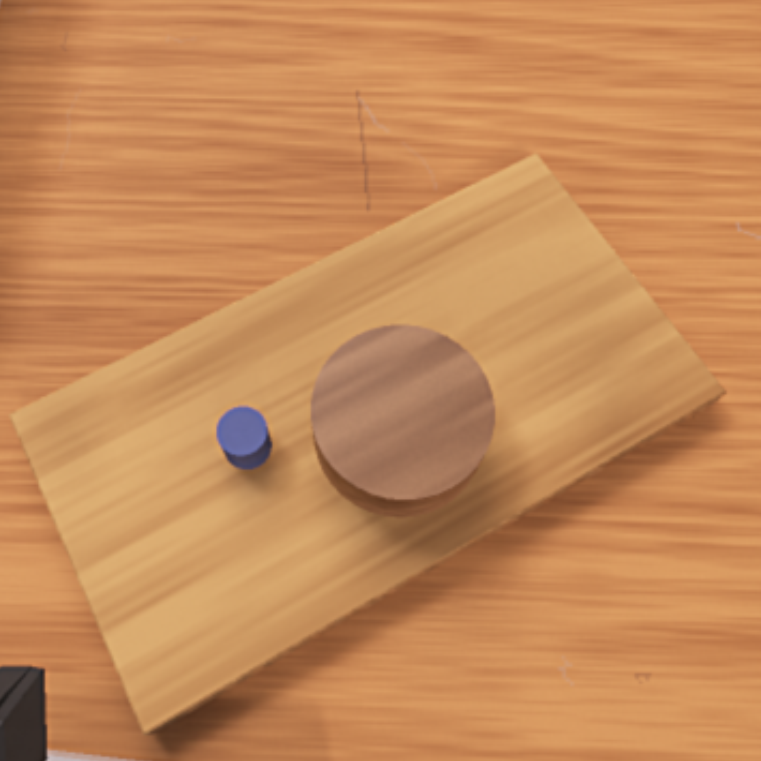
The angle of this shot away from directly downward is 21 degrees.
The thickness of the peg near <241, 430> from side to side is 11 millimetres.
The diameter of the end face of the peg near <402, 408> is 38 millimetres.
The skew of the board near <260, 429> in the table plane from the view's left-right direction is 30 degrees.
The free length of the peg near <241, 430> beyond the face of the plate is 11 millimetres.
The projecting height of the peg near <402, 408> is 17 millimetres.
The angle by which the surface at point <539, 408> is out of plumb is 90 degrees.
